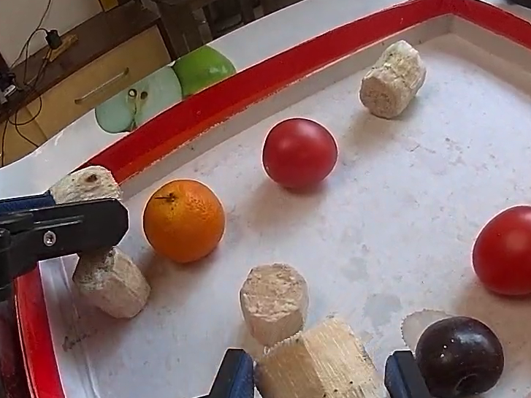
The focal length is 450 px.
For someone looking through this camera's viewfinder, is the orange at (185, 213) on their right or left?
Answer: left
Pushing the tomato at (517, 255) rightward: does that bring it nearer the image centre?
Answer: no
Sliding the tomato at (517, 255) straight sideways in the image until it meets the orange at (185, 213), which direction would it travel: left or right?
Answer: left
